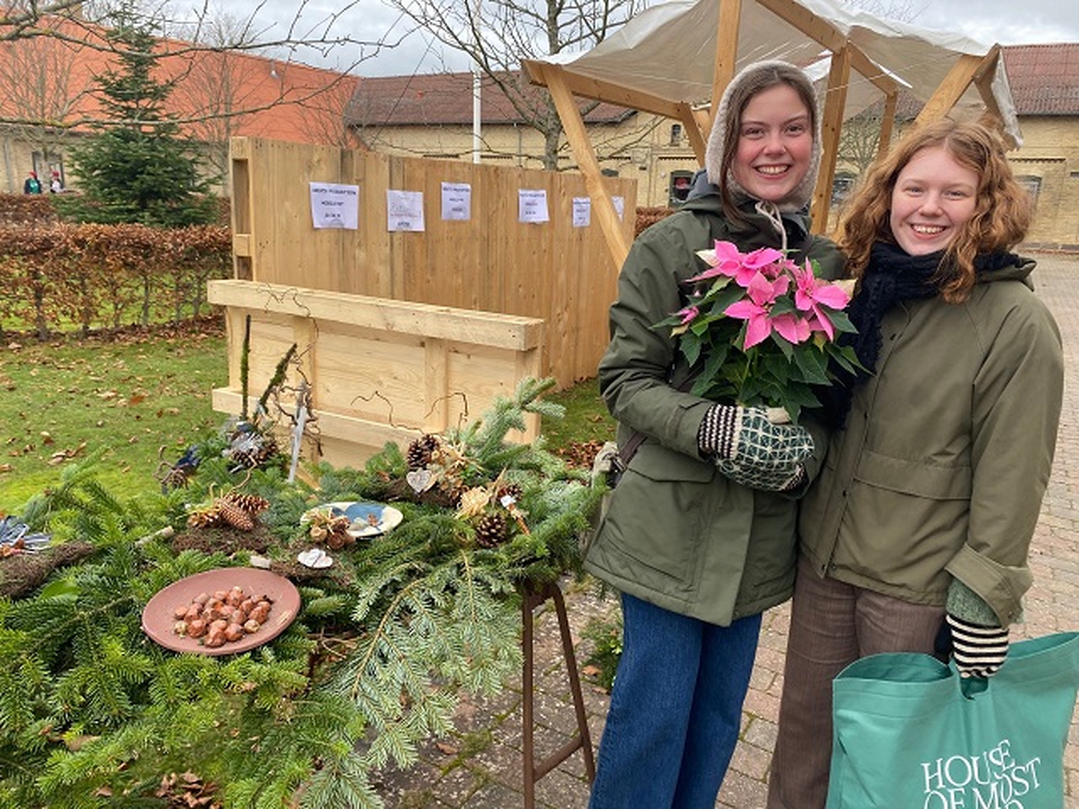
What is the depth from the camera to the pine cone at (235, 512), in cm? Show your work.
Edge pixels: (216, 500), (251, 531)
True size across the line of sight: about 11.7 cm
Size in pixels = sqrt((251 - 216)^2 + (531 - 500)^2) = 47 px
Focal length: about 780 px
Distance = focal length * true size / size in pixels = 780 * 11.7 / 47 = 194.2 cm
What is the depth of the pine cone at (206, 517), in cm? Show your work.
Edge pixels: (186, 521), (220, 516)
True size across the line of sight: about 8.6 cm
Size in pixels = sqrt((220 - 186)^2 + (521 - 516)^2) = 34 px
Distance = focal length * true size / size in pixels = 780 * 8.6 / 34 = 197.3 cm
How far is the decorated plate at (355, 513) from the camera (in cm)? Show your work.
Edge pixels: (299, 520), (402, 520)
True size across the line of sight: about 27.6 cm
Size in pixels = 402 - 299 = 103 px
Distance = focal length * true size / size in pixels = 780 * 27.6 / 103 = 209.0 cm
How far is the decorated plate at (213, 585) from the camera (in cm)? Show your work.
Edge pixels: (141, 621), (300, 601)
True size across the line of sight: about 33.9 cm
Size in pixels = sqrt((300 - 141)^2 + (621 - 601)^2) = 160 px
Distance = focal length * true size / size in pixels = 780 * 33.9 / 160 = 165.3 cm
